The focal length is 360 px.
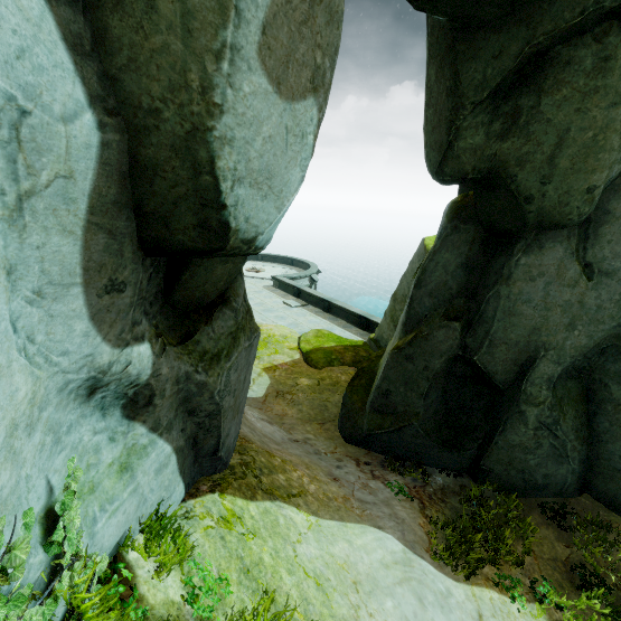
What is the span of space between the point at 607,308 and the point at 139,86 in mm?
8526

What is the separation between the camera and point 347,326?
21558 millimetres

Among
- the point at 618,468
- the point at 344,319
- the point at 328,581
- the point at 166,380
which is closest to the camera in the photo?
the point at 166,380

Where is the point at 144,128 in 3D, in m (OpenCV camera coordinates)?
(-1.06, -1.16, 2.31)

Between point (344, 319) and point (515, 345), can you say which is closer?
point (515, 345)

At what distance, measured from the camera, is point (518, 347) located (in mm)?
7621

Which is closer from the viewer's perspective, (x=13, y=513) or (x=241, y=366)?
(x=13, y=513)

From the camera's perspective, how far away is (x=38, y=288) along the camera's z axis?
219 cm

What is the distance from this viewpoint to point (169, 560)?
11.2 feet

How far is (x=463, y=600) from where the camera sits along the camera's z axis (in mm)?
5908

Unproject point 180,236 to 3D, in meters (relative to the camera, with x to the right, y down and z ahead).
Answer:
(-1.01, -0.57, 2.78)

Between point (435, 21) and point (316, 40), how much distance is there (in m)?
5.33

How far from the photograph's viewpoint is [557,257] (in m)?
7.02

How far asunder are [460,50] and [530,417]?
278 inches

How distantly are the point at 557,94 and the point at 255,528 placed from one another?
26.5 feet

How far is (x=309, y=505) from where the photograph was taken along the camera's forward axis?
6.06 meters

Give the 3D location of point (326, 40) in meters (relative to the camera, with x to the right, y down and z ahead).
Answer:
(0.11, -2.02, 2.79)

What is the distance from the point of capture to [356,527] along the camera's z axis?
20.4 ft

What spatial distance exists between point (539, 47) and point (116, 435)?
25.7 ft

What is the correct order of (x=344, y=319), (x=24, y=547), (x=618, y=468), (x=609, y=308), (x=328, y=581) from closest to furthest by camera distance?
(x=24, y=547)
(x=328, y=581)
(x=609, y=308)
(x=618, y=468)
(x=344, y=319)

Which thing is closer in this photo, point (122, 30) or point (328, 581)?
point (122, 30)

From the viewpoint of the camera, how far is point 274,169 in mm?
2903

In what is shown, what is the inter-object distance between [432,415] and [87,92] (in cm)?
880
